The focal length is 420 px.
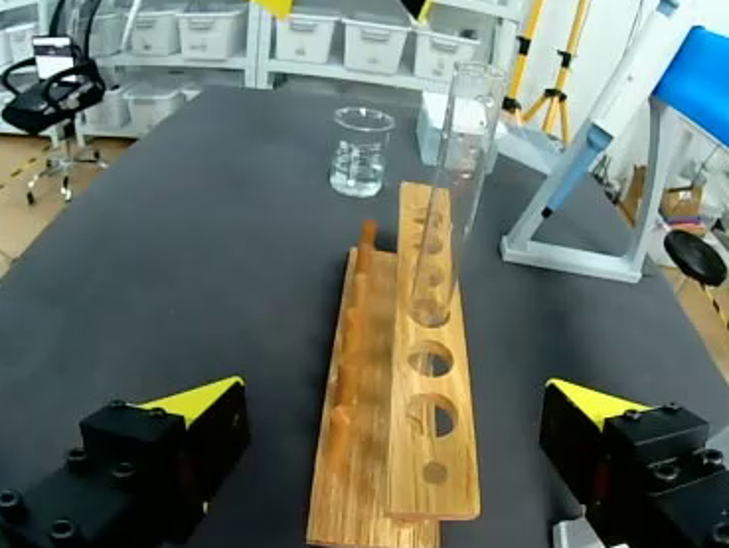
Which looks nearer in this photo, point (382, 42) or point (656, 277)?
point (656, 277)

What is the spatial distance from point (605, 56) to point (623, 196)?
2.951 feet

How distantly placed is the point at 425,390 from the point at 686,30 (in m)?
0.294

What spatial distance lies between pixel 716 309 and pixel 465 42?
1.834 metres

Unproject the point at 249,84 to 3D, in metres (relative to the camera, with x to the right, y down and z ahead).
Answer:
(-0.557, -0.881, 1.776)

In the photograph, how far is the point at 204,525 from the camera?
18.5cm

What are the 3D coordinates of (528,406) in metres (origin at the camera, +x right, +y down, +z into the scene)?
(0.112, 0.095, 0.266)

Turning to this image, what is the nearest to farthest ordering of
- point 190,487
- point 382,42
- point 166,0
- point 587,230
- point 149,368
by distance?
point 190,487, point 149,368, point 587,230, point 382,42, point 166,0

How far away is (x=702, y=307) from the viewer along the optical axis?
1576mm

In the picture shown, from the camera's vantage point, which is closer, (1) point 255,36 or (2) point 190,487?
(2) point 190,487

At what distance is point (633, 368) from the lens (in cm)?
29.5

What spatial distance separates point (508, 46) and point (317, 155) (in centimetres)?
192.6

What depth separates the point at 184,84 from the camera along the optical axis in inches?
74.69

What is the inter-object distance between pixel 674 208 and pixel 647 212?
1867 millimetres

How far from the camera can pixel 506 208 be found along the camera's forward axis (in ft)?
1.554

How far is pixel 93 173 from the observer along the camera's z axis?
178.3cm

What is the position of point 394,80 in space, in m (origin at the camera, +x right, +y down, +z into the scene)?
(0.123, -0.862, 1.721)

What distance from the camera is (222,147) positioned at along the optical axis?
513mm

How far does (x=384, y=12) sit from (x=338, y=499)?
82.43 inches

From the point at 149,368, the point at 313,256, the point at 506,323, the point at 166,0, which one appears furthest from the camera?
the point at 166,0

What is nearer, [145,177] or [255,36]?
[145,177]

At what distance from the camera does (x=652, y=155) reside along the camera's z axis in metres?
0.305

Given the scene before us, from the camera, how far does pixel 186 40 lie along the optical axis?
158.8 cm
